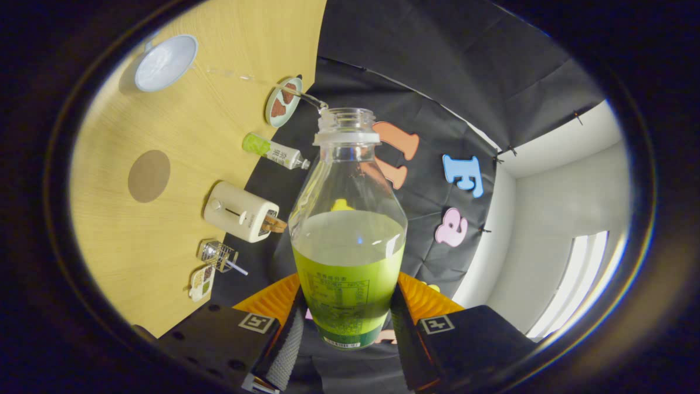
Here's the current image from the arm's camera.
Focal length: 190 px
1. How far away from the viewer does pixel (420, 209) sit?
0.904 m
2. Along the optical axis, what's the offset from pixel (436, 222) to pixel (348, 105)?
-0.139 m
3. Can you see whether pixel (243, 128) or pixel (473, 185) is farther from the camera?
pixel (473, 185)
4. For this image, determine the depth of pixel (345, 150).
0.090 m
